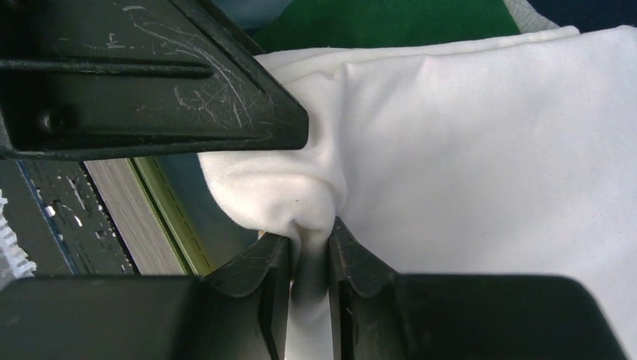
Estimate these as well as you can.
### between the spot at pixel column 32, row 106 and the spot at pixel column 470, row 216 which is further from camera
That would be the spot at pixel column 470, row 216.

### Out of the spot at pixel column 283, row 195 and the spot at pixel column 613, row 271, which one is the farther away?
I think the spot at pixel column 613, row 271.

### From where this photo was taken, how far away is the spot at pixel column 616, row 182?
About 166 millimetres from the camera.

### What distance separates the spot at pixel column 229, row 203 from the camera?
Somewhere near 109 millimetres.

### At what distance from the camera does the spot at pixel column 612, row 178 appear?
Roughly 166 millimetres.

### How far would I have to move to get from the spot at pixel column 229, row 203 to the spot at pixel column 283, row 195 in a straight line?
About 18 millimetres.

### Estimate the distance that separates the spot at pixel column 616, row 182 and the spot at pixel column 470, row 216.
roughly 80 millimetres

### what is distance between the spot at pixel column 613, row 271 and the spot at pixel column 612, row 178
48 millimetres or so.

